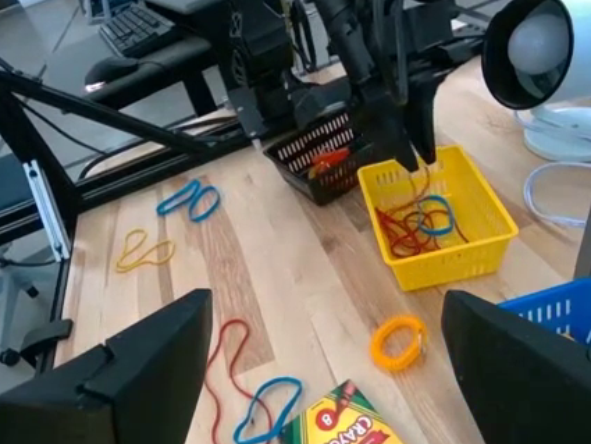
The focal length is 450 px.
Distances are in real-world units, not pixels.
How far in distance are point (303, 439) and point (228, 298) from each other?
189 mm

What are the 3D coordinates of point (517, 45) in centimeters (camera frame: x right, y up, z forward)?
(22.6, 18.0, 46.6)

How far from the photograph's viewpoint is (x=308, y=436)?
0.340 m

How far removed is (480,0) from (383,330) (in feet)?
11.983

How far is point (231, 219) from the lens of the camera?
0.600 meters

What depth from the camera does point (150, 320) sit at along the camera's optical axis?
8.5 cm

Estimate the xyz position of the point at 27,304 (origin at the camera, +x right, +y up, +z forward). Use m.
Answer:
(-1.201, -0.367, 1.977)

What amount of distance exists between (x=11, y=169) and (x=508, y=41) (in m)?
1.875

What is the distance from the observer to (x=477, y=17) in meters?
3.200

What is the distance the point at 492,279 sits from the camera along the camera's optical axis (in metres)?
0.420

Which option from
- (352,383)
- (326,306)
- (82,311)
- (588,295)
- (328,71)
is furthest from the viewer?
(328,71)

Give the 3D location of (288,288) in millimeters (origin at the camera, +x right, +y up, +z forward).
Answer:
(-8, -71, 478)

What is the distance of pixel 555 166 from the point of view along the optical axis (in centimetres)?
51.1

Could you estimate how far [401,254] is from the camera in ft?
1.520

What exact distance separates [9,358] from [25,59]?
3.042 meters

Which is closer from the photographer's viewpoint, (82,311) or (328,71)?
(82,311)

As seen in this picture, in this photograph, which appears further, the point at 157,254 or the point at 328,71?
the point at 328,71

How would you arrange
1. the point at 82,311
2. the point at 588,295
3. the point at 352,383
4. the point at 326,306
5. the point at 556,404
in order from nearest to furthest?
the point at 556,404
the point at 588,295
the point at 352,383
the point at 326,306
the point at 82,311

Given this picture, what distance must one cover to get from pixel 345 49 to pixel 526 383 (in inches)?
15.19

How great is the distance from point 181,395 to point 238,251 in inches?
18.31

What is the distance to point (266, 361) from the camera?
0.416 m

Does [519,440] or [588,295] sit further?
[588,295]

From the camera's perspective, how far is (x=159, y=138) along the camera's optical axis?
2.269ft
